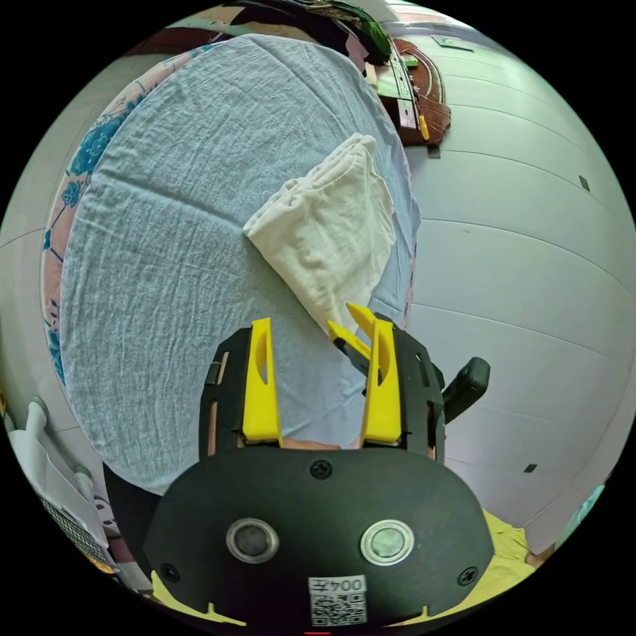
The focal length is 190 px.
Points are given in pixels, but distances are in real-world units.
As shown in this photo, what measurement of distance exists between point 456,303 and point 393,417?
5.033 ft

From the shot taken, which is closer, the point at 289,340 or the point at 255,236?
the point at 255,236

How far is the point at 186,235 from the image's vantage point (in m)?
0.14

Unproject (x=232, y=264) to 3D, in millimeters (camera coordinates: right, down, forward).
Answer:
(-96, -67, 188)

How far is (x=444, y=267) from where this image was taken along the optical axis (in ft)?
3.97

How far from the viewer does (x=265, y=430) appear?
0.203 ft

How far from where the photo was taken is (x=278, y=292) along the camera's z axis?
0.26m

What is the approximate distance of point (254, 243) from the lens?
193 millimetres

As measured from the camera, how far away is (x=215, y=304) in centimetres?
18.4

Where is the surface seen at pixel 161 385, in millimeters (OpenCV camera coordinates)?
(-162, 62, 144)

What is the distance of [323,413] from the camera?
0.45m

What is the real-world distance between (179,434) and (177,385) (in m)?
0.07

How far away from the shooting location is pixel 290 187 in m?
0.21

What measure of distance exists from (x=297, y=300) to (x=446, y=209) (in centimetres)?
156.6

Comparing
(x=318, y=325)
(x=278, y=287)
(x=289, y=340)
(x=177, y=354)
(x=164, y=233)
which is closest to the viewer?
(x=164, y=233)

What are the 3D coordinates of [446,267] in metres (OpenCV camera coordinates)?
(0.967, -0.435, 1.205)

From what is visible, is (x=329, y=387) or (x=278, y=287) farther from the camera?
(x=329, y=387)

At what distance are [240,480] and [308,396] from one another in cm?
35.1

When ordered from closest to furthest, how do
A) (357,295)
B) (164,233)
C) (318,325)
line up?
(164,233), (318,325), (357,295)

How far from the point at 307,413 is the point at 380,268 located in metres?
0.43

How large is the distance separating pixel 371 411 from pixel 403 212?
0.95 metres

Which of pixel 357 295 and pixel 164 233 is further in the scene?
pixel 357 295

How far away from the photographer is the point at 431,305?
131.8cm
